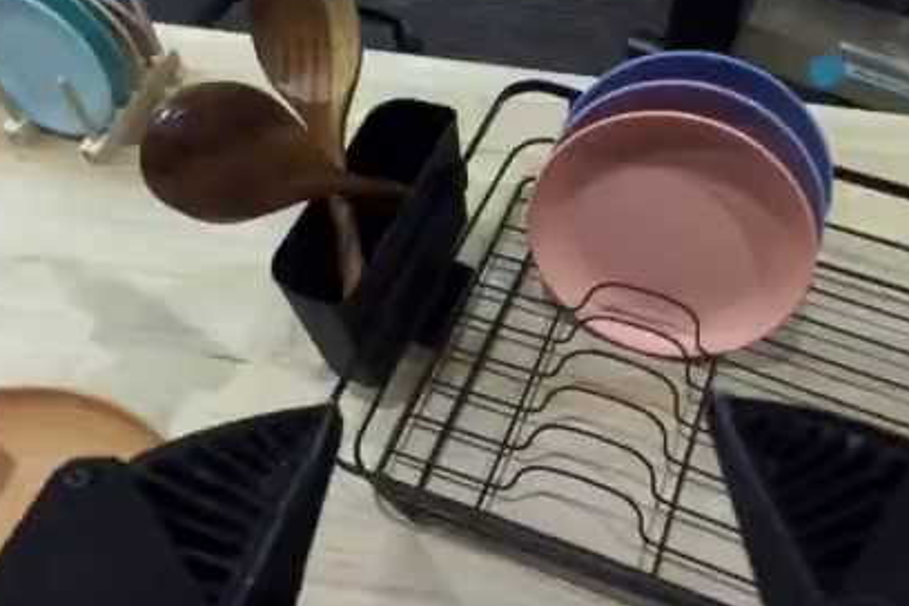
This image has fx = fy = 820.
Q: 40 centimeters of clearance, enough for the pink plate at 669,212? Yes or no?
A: yes
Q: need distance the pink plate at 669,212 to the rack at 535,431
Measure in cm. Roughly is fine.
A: 16
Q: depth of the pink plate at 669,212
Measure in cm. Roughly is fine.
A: 50
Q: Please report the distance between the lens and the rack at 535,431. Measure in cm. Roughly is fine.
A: 50
